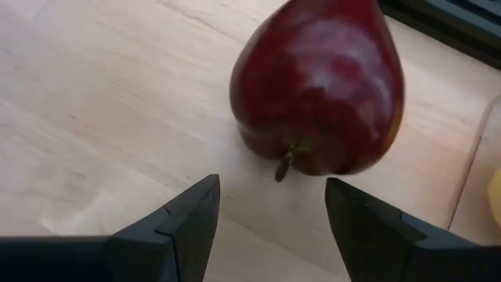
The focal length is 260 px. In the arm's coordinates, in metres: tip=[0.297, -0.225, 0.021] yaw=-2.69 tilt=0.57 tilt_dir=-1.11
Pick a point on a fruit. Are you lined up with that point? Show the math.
Fruit: pixel (317, 83)
Spot straight below the gripper: (273, 187)
Error right in the picture ≈ 0.010 m
Error up in the picture ≈ 0.031 m
Picture right, in the arm's axes = (cos(yaw), sin(yaw)) = (cos(-2.69), sin(-2.69)) = (-0.900, -0.436)
Picture up, in the arm's axes = (-sin(yaw), cos(yaw)) = (0.436, -0.900)
Move = error right · picture right + error up · picture up = 0.010 · (-0.900, -0.436) + 0.031 · (0.436, -0.900) = (0.005, -0.032) m
New position = tip + move = (0.297, -0.225) + (0.005, -0.032) = (0.302, -0.257) m
Distance to move = √(0.005² + (-0.032)²) = 0.032 m
Lined up (within 0.02 m)? 0.032 ≥ 0.02, so no
